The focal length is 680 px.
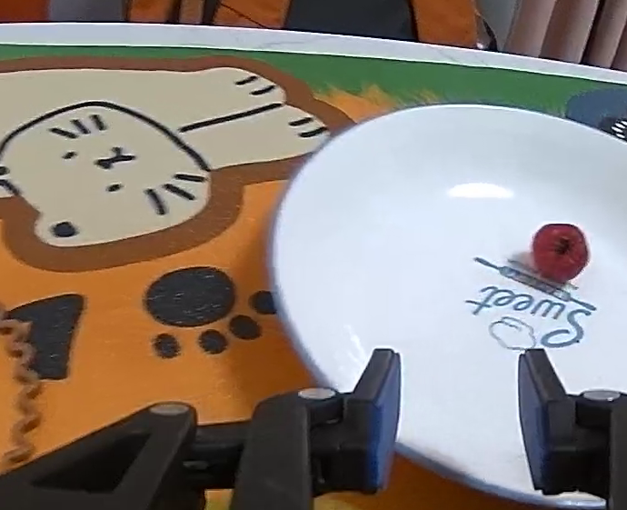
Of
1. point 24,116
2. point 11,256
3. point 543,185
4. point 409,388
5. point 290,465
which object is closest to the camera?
point 290,465

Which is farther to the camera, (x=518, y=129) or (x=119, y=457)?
(x=518, y=129)

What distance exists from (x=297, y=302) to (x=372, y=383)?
0.099 m

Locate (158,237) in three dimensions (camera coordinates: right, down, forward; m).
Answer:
(-0.068, -0.007, 0.290)

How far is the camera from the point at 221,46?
16.36 inches

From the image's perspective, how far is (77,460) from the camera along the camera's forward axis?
8.7cm

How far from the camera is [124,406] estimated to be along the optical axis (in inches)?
9.01

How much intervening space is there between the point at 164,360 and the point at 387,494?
0.093 metres

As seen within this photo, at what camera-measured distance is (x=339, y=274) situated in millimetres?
250

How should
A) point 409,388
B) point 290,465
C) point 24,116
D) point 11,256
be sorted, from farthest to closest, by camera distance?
1. point 24,116
2. point 11,256
3. point 409,388
4. point 290,465

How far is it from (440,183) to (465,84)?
0.449 ft

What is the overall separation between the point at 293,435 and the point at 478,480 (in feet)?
0.327

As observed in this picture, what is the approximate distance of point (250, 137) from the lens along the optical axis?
34.6 centimetres

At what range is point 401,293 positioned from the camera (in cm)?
26.2

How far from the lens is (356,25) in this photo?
0.614 m

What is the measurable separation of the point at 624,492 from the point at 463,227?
0.749 ft

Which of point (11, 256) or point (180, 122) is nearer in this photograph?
point (11, 256)

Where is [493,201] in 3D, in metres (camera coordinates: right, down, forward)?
(0.082, -0.024, 0.301)

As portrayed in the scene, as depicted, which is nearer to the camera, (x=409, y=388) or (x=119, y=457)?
(x=119, y=457)

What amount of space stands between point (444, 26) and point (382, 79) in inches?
10.46

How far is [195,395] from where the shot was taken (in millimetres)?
235

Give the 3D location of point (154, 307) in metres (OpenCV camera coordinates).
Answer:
(-0.063, 0.021, 0.261)

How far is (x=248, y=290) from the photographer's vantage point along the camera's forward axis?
27.3 centimetres
